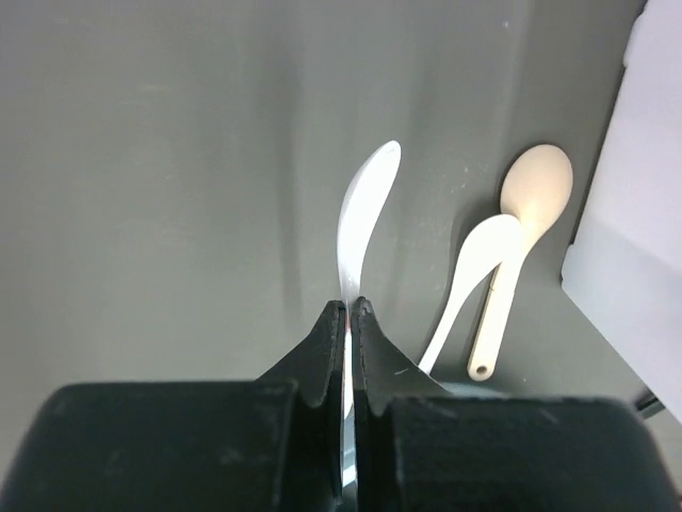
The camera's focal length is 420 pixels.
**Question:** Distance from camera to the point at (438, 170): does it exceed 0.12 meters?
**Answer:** Yes

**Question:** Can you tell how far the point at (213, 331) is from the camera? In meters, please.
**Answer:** 0.225 meters

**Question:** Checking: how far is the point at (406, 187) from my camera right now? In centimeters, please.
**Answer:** 19.5 centimeters

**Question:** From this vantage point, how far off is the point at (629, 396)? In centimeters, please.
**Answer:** 26.6 centimeters

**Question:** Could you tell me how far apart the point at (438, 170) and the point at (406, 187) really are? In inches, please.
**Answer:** 0.6 inches

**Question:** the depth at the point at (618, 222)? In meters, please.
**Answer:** 0.178 meters

